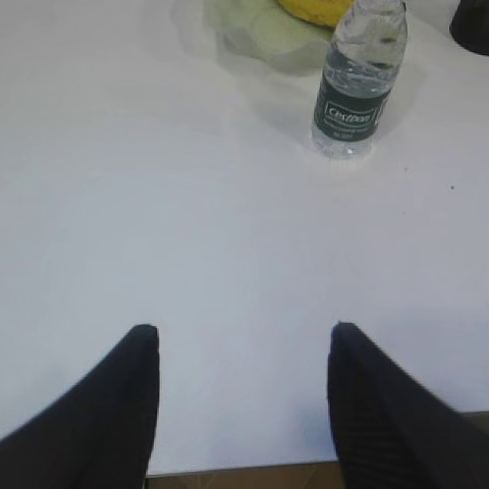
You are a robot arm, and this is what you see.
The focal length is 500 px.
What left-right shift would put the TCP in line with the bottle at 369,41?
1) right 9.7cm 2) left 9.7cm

1

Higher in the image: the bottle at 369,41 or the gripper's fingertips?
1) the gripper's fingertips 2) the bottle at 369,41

2

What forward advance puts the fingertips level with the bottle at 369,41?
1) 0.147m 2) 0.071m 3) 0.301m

3

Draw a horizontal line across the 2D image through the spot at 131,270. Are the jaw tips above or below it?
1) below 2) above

1

